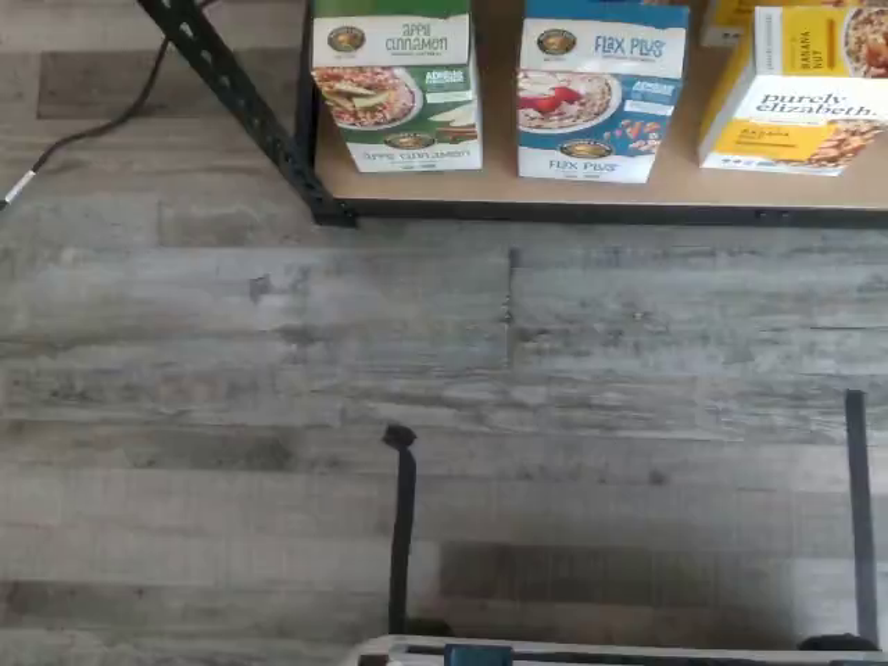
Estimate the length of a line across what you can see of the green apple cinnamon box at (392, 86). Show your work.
Real span: about 12.8 cm
Endpoints: (318, 86), (477, 86)
Span in pixels = 477 - 318 = 159 px
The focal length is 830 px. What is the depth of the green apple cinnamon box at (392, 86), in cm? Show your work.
Depth = focal length * real span / span in pixels = 830 * 12.8 / 159 = 66.8 cm
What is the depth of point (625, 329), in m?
0.881
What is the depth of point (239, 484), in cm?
90.2
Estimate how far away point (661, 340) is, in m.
0.875
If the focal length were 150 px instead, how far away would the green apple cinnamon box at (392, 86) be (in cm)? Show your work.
Depth = focal length * real span / span in pixels = 150 * 12.8 / 159 = 12.1 cm
